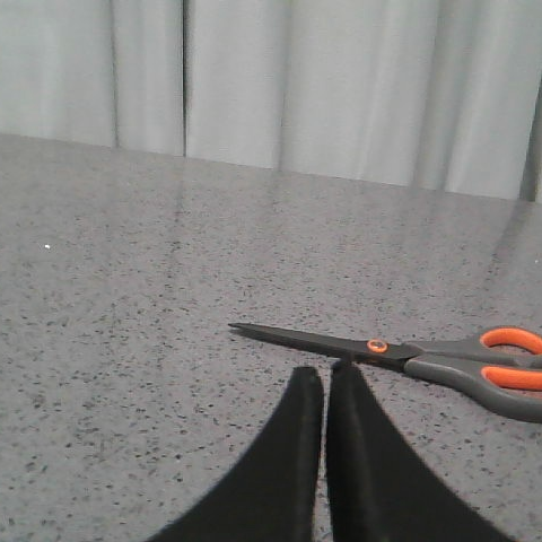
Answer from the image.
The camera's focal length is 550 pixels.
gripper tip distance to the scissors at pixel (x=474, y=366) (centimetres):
20
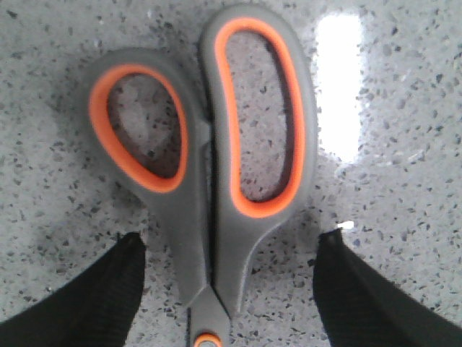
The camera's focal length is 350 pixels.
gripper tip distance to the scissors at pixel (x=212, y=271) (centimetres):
2
